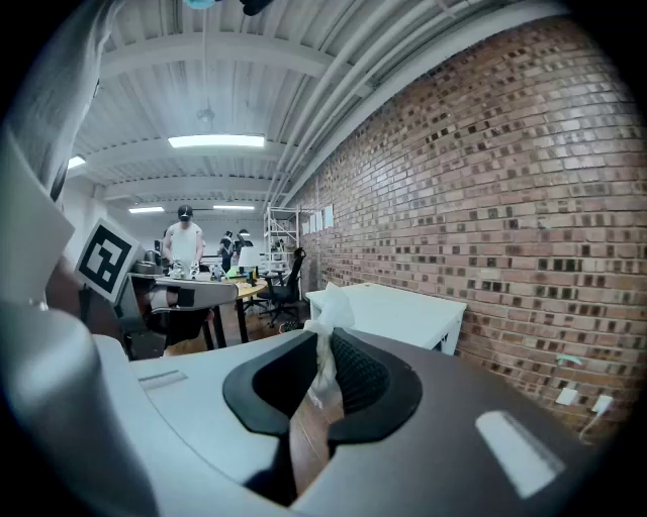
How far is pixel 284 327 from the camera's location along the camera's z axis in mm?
1861

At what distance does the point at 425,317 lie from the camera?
0.564m

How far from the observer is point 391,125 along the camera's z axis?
38.29 inches

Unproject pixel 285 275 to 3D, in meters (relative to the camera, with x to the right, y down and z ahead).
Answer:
(-0.746, 0.387, 2.813)

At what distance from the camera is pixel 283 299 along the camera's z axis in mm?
2004

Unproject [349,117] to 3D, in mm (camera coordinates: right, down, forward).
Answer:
(295, -1662, 1451)

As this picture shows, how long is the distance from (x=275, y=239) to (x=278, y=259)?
42.6 centimetres

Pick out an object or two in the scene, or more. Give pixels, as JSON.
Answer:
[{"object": "tissue", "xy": [330, 314]}]

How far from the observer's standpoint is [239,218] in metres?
4.296

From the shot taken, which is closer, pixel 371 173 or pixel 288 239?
pixel 371 173

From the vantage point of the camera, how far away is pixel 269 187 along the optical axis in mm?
3338

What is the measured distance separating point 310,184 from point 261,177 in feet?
6.307

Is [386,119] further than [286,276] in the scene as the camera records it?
No

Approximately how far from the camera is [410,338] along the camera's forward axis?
0.434 meters

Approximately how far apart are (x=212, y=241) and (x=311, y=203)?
3578mm

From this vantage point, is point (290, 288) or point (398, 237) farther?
point (290, 288)

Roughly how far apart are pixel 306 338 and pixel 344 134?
2142 millimetres

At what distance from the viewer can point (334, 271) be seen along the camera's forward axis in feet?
6.197
